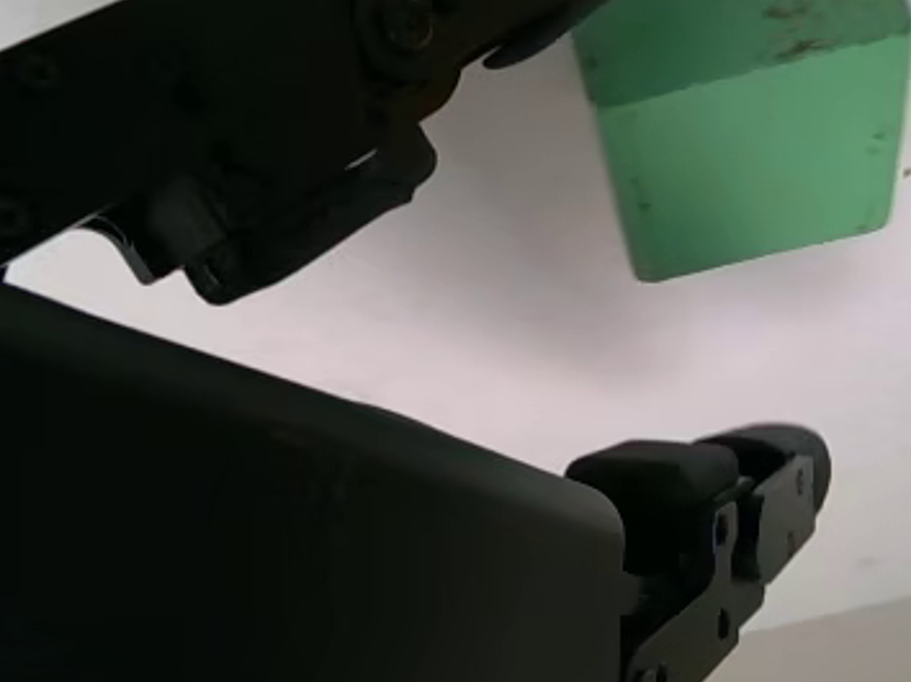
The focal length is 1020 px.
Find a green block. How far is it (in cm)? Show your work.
Pixel: (747, 70)
Opposite edges: (592, 99), (910, 16)
Apparent size = sqrt((910 - 592)^2 + (99 - 16)^2) = 329 px
Real size: about 4.6 cm
Distance from the camera = focal length * real size / apparent size = 1020 * 4.6 / 329 = 14.3 cm
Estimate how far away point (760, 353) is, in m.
0.327
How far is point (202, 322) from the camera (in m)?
0.265
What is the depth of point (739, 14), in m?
0.147
